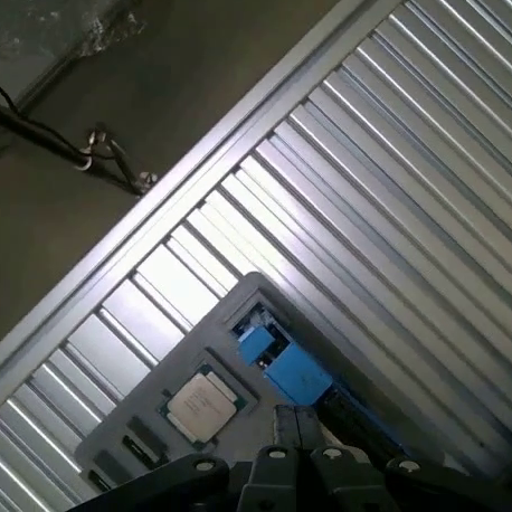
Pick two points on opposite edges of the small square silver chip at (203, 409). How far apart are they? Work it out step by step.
True size ≈ 4.3 cm
Edge pixels: (181, 387), (222, 427)
Size in the image = √((222 - 181)² + (427 - 387)²) = 57 px
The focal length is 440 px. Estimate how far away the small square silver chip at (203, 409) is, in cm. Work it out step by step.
Distance from the camera = focal length · true size / size in the image = 440 · 4.3 / 57 = 33.2 cm
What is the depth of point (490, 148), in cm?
35.9
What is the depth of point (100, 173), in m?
0.584
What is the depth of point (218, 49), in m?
1.171
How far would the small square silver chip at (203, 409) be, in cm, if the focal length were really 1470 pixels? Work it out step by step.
Distance from the camera = focal length · true size / size in the image = 1470 · 4.3 / 57 = 110.9 cm
